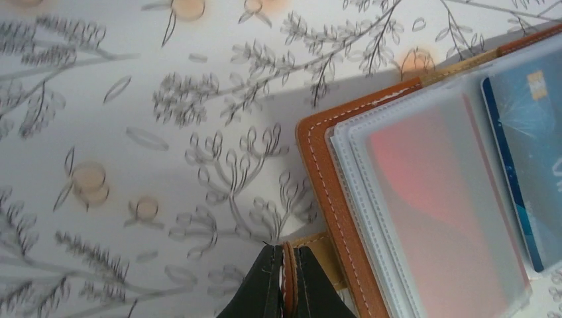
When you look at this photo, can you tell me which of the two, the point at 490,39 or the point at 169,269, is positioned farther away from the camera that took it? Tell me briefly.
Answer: That's the point at 490,39.
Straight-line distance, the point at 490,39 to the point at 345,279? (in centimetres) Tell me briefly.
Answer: roughly 12.2 cm
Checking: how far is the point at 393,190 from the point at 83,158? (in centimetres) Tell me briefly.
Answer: Best guess: 10.2 cm.
